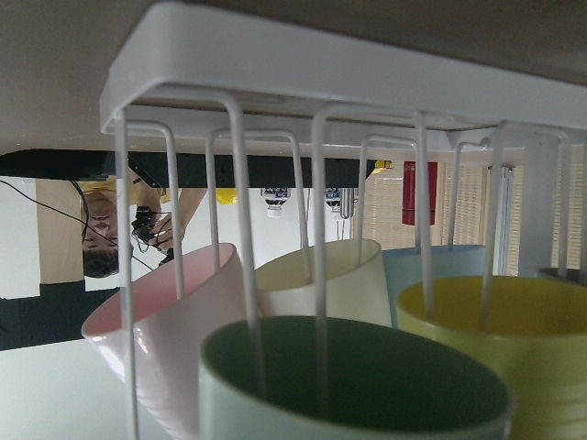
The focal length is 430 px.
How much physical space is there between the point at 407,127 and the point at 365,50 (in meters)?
0.182

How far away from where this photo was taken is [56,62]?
0.125 m

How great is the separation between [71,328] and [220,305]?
1.053 metres

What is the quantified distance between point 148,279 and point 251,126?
98 millimetres

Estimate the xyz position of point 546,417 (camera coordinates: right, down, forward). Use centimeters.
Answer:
(7.2, 5.6, 12.2)

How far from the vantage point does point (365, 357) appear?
146mm

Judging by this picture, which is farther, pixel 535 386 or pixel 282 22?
pixel 535 386

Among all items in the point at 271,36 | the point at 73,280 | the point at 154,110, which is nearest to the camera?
the point at 271,36

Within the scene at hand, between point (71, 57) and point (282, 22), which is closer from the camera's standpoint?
point (282, 22)

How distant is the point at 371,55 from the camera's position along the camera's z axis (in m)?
0.100

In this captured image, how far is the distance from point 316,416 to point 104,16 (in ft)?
0.436

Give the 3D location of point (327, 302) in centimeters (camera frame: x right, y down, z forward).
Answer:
(1.6, 3.7, 19.7)

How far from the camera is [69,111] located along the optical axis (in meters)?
0.215

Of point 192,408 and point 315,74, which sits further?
point 192,408

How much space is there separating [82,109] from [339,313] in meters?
0.161

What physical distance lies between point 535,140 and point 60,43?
0.781ft

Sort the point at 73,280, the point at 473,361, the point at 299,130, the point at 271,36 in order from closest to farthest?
the point at 271,36 < the point at 473,361 < the point at 299,130 < the point at 73,280

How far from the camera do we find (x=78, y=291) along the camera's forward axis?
1.058 metres

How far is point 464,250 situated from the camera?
0.243 metres

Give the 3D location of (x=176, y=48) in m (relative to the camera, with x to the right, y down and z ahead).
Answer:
(-0.022, -0.032, 0.079)

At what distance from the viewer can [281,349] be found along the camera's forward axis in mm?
140

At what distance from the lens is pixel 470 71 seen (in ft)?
0.379

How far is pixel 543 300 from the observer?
0.167m
